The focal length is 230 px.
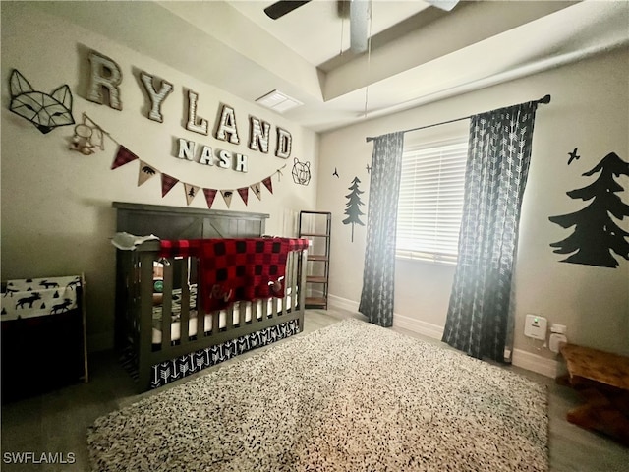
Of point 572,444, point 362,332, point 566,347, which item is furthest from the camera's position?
point 362,332

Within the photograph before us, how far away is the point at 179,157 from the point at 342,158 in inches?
75.7

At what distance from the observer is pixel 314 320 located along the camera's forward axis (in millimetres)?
2584

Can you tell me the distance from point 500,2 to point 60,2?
2.79 meters

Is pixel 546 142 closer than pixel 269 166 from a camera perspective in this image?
Yes

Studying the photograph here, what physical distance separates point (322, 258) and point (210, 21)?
7.80 feet

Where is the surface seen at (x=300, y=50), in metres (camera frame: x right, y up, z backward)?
(-0.13, 1.74, -2.16)

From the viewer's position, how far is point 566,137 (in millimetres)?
1705

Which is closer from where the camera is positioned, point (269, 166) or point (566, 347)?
point (566, 347)

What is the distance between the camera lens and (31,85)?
1.48 m

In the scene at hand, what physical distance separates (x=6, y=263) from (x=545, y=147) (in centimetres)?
386

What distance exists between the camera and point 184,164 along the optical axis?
7.00 ft

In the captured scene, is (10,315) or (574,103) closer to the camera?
(10,315)

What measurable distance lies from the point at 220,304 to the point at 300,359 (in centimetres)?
73

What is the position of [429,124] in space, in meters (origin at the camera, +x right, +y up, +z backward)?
(1.20, 1.16, -2.38)

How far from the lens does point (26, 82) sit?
1.46m

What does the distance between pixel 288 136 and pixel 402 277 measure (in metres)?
2.20

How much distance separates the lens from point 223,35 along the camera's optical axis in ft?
5.60

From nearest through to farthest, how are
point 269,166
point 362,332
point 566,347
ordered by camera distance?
1. point 566,347
2. point 362,332
3. point 269,166

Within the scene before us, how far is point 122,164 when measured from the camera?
1808 mm

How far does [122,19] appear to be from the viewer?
1.54m

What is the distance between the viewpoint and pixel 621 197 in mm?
1521

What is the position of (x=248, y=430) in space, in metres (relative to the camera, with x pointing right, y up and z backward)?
(-0.32, -0.93, -1.11)
